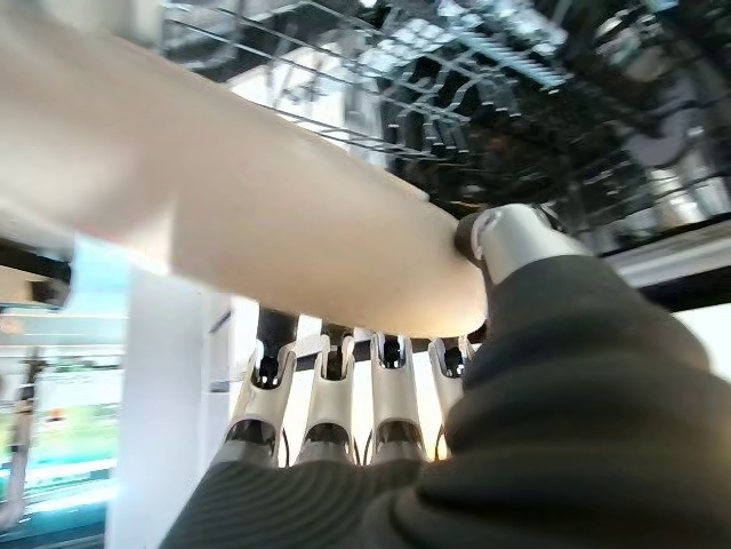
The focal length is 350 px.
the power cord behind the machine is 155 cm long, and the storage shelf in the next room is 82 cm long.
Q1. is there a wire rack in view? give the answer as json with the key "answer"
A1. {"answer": "yes"}

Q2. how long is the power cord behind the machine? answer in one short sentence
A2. the power cord is 155 cm long.

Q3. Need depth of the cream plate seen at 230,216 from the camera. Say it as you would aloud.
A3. eighty millimetres

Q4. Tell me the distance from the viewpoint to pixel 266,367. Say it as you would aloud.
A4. one hundred nine millimetres

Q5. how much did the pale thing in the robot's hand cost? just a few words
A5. can't tell from the photo

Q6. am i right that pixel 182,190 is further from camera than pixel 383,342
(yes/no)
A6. no

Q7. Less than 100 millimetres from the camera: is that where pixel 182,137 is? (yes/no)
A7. yes

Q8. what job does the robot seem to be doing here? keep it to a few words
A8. loading or unloading a dishwasher

